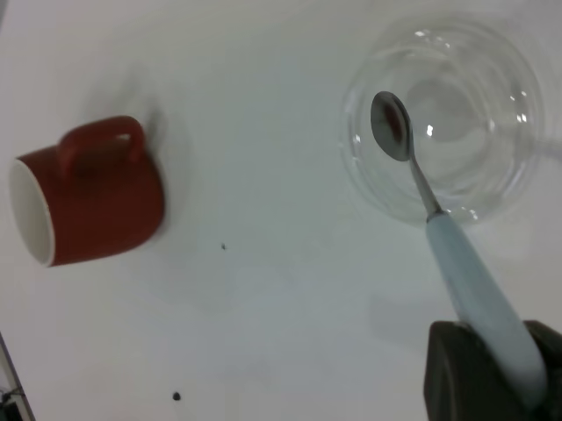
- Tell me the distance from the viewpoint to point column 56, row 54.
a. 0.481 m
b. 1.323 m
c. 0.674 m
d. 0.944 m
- a. 0.481 m
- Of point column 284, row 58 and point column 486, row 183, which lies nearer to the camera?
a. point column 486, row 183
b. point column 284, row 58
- a. point column 486, row 183
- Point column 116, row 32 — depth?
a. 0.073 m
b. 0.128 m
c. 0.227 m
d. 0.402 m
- d. 0.402 m
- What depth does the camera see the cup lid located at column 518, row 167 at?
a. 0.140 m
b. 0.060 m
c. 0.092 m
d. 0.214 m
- d. 0.214 m
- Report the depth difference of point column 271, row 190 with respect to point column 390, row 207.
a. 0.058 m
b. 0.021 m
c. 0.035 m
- a. 0.058 m
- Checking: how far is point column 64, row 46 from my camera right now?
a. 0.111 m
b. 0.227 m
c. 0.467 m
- c. 0.467 m
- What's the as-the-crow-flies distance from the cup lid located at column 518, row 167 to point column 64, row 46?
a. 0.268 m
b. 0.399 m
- b. 0.399 m
